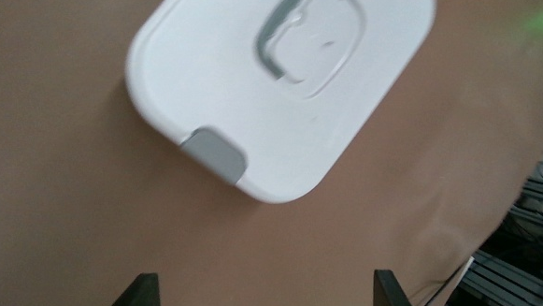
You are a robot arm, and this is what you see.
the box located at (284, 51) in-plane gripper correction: Right 0.3 cm, then up 13.2 cm
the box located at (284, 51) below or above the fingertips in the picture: Above
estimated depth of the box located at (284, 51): 35.6 cm
